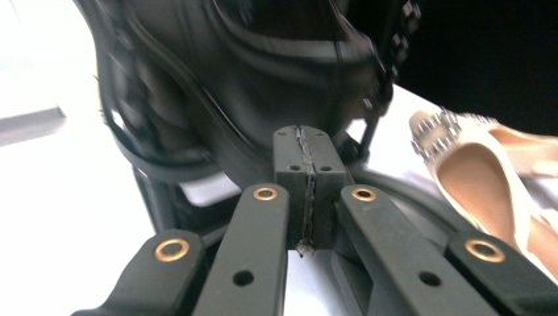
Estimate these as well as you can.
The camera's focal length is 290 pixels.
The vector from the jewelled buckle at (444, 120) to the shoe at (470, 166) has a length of 5.9 cm.
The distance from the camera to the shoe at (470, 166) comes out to 31.2 cm.
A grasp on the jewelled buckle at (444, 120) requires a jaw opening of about 5.7 cm.
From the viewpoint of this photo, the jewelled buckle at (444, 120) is 31.0 cm away.
